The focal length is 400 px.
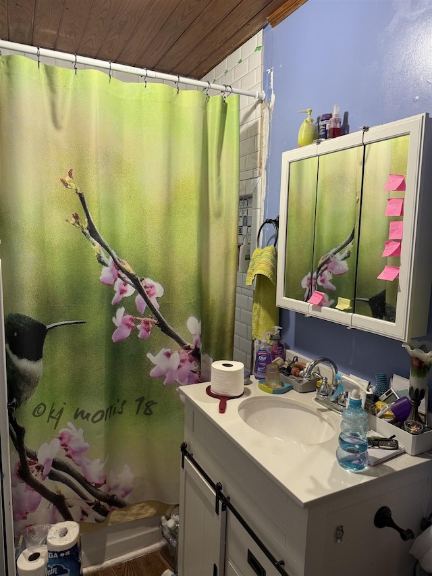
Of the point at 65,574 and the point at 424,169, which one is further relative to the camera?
the point at 65,574

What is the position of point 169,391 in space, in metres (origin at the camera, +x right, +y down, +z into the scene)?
(-0.22, 0.48, 1.89)

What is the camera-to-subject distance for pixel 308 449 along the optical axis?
1160 mm

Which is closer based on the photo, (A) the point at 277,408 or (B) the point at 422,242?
(B) the point at 422,242

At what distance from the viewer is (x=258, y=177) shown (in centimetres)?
199

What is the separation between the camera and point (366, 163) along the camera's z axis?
1309mm

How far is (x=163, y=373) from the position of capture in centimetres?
187

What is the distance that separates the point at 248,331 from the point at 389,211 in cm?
108

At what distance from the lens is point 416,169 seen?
3.76 ft

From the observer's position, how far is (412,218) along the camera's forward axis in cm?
116

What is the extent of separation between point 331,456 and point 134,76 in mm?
2305

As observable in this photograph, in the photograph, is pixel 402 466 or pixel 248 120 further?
pixel 248 120

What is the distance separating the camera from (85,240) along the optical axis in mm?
1673

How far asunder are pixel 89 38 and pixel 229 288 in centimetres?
142

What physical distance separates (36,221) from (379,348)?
1.36 m

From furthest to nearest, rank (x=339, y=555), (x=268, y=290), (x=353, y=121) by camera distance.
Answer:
(x=268, y=290)
(x=353, y=121)
(x=339, y=555)

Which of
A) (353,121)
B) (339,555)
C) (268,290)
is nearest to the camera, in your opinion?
(339,555)

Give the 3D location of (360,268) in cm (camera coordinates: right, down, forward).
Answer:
(48, -7, 136)

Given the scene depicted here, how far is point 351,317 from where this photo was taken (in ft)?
4.51

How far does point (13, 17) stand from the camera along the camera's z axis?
182cm

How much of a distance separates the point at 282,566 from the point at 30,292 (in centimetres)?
127

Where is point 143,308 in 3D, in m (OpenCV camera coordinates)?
(-0.32, 0.09, 1.81)

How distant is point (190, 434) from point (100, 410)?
45cm
